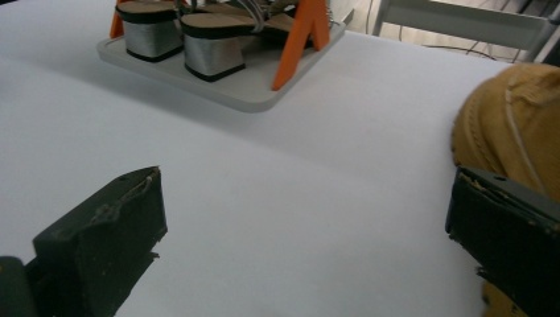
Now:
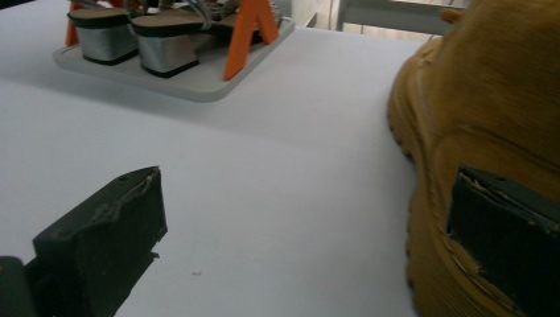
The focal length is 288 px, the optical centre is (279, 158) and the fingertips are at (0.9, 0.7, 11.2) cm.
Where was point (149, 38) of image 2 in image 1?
[198, 39]
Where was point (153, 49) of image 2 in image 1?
[201, 51]
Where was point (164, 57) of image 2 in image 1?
[211, 60]
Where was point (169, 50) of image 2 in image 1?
[217, 53]
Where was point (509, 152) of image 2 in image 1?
out of view
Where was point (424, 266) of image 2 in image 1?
out of view
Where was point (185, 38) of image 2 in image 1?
[235, 41]
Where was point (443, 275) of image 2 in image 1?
out of view
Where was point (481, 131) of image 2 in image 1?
out of view
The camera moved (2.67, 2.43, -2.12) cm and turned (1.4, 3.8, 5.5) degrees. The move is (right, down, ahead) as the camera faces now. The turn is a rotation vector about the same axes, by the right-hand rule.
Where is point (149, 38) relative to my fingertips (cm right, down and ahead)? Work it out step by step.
Match in image 1: (198, 39)
Lens distortion: small
Without the rotation = (198, 39) rotated by (-1.4, -3.8, -5.5) degrees = (167, 54)
Disparity in x = 167 - 149 = 18 px
Pixels from centre = 167 - 279 = -112 px
Depth = (focal length * move right - pixels from centre * move ahead) / disparity = (288 * 2.67 - (-112) * (-2.12)) / 18 = (768.96 - 237.44) / 18 = 531.52 / 18 = 29.5 cm
Right of the camera = (x - centre x) * depth / focal length = (149 - 279) * 29.5 / 288 = -13.3 cm
Down from the camera = (y - centre y) * depth / focal length = (38 - 158) * 29.5 / 288 = -12.3 cm
From the fingertips = (right, down, depth) - fingertips = (-13.3, -12.3, 29.5) - (0.9, 0.7, 11.2) = (-14.2, -13.0, 18.3) cm
If I closed now, would that point be between the fingertips? no
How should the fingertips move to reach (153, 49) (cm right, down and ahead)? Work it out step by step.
Match in image 1: (201, 51)
Lens distortion: small
Without the rotation = (201, 51) rotated by (-1.4, -3.8, -5.5) degrees = (171, 66)
Disparity in x = 171 - 153 = 18 px
Pixels from centre = 171 - 279 = -108 px
Depth = (focal length * move right - pixels from centre * move ahead) / disparity = (288 * 2.67 - (-108) * (-2.12)) / 18 = (768.96 - 228.96) / 18 = 540 / 18 = 30.0 cm
Right of the camera = (x - centre x) * depth / focal length = (153 - 279) * 30.0 / 288 = -13.1 cm
Down from the camera = (y - centre y) * depth / focal length = (49 - 158) * 30.0 / 288 = -11.4 cm
From the fingertips = (right, down, depth) - fingertips = (-13.1, -11.4, 30.0) - (0.9, 0.7, 11.2) = (-14.0, -12.1, 18.8) cm
If I closed now, would that point be between the fingertips? no
